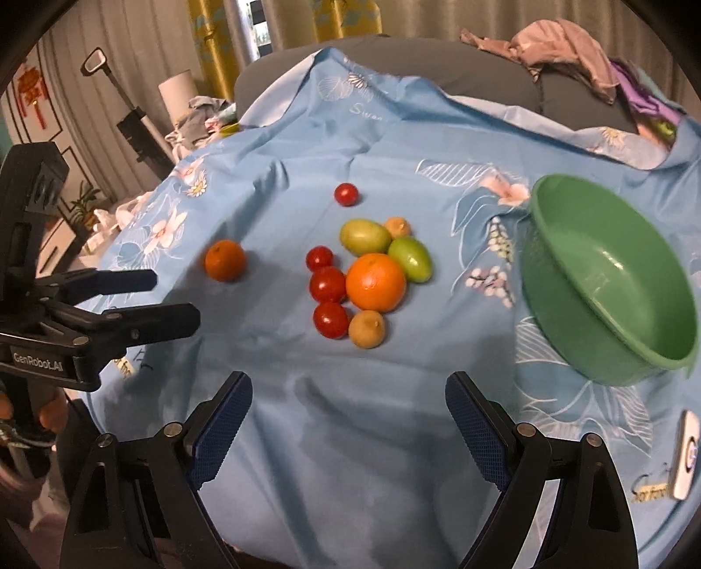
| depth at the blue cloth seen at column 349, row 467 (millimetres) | 142 |
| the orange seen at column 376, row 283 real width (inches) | 1.7 |
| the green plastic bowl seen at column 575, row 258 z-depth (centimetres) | 20.3 |
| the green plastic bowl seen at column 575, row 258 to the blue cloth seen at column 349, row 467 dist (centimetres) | 28.1 |
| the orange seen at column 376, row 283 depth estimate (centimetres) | 18.6 |
